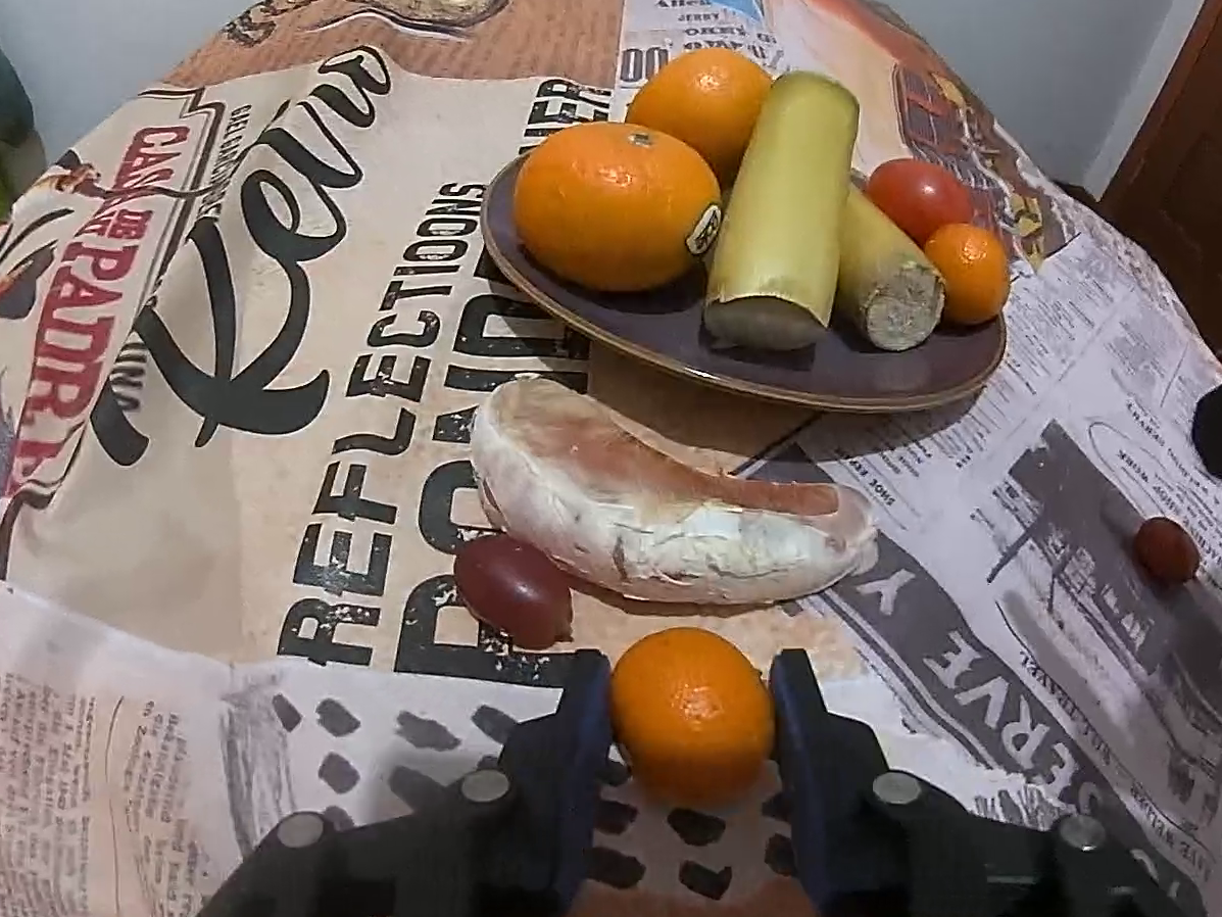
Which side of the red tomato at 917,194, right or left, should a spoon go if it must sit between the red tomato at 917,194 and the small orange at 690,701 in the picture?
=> left
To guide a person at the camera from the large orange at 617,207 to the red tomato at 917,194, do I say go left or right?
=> right
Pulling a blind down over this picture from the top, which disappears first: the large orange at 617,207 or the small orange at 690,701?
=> the large orange
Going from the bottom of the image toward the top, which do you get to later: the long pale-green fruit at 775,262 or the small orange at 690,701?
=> the long pale-green fruit
